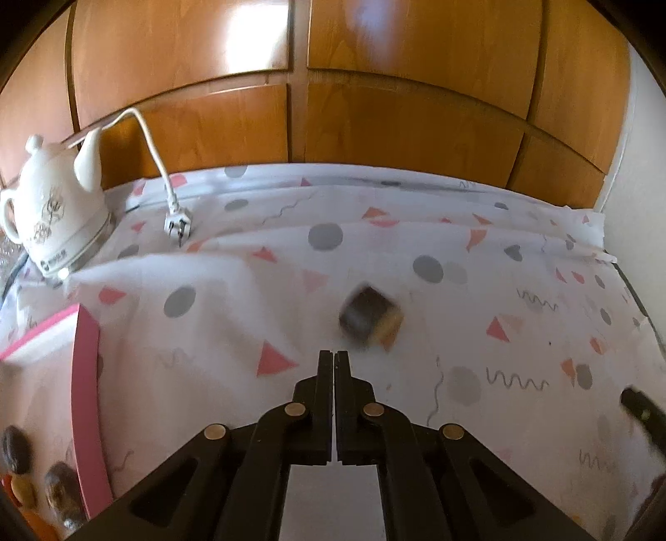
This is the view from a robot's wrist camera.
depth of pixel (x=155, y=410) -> 116mm
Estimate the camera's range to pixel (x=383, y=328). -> 154mm
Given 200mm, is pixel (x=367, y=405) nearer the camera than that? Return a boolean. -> true
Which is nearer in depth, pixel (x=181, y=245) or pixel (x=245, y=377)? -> pixel (x=245, y=377)
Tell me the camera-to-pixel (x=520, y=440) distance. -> 115mm
